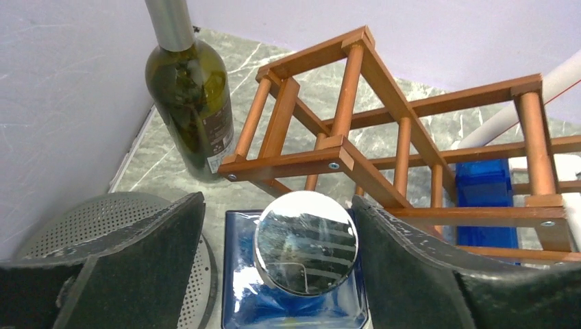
Query: With pixel x growing to the right, is the gripper's x-coordinate larger or smaller than the silver cap at column 164, row 14's in the camera image?
Options: smaller | larger
Result: larger
Query: To tow the bottle at column 186, row 79 toward the nearer side edge of the picture, do you pull it left?
Options: yes | no
Result: yes
Query: The bottle at column 186, row 79 never gets reached by a sideways scan starting at the image centre if the scan goes which way, right or left?
Options: left | right
Result: right
Query: One statement says the silver cap at column 164, row 14 is right of the image centre; another says it is left. Which should be accepted, the second or the first?
Options: the first | the second
Result: the second
